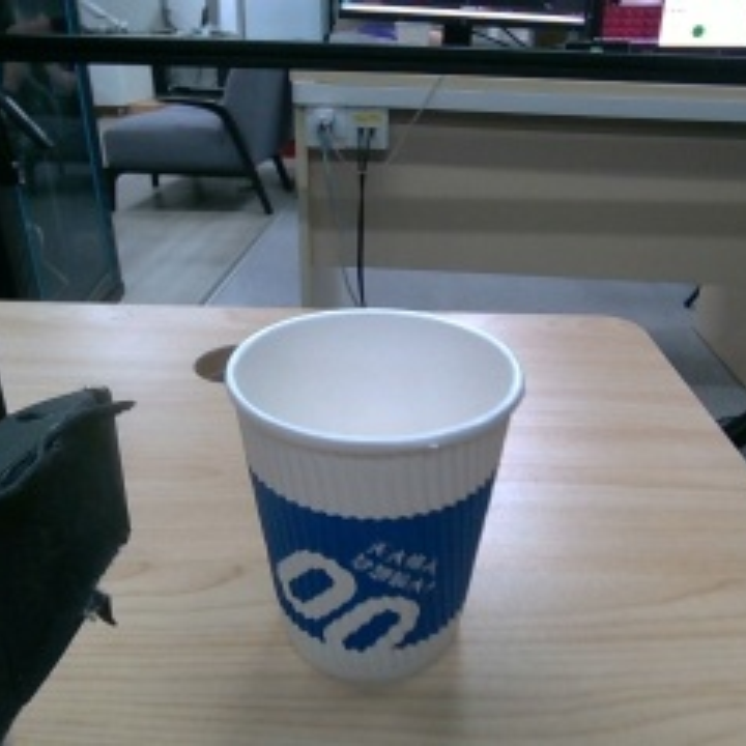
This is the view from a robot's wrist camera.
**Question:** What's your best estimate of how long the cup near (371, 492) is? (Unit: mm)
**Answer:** About 108 millimetres

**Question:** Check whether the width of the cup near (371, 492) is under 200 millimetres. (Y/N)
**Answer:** Y

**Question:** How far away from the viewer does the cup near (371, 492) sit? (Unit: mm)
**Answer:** About 157 millimetres

